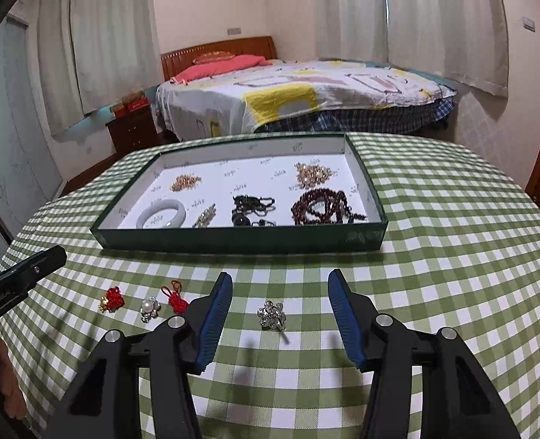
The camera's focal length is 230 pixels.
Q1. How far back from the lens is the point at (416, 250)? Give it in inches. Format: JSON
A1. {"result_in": 7.3}

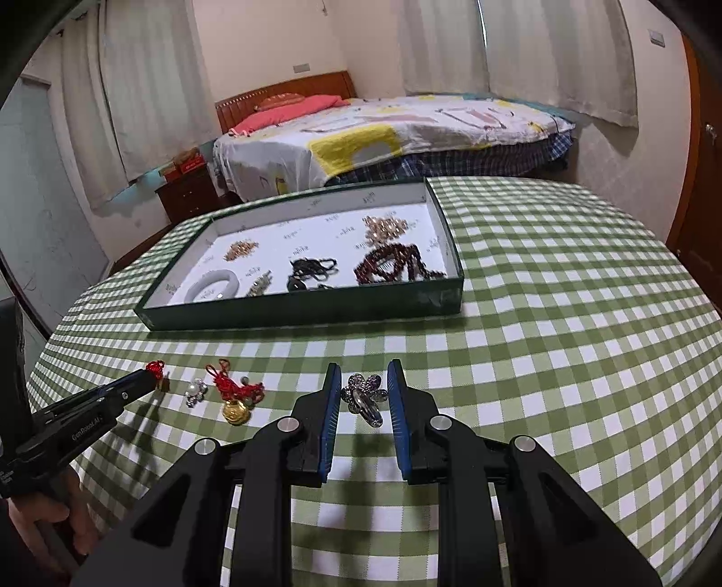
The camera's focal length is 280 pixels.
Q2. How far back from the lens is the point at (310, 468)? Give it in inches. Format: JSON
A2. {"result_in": 2.4}

